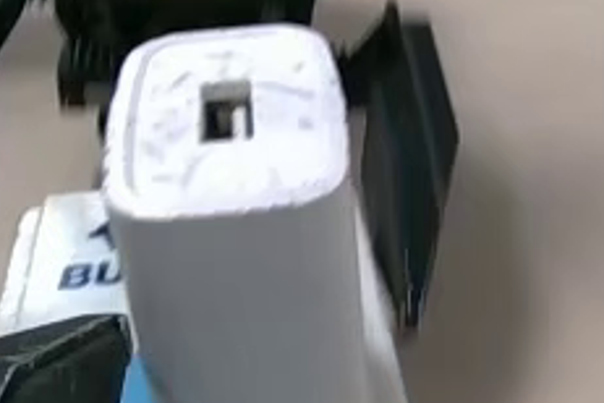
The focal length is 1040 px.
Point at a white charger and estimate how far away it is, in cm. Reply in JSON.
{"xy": [228, 194], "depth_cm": 9.7}
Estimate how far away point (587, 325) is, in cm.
19.4
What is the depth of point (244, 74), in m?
0.11
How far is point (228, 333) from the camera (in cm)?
10.3
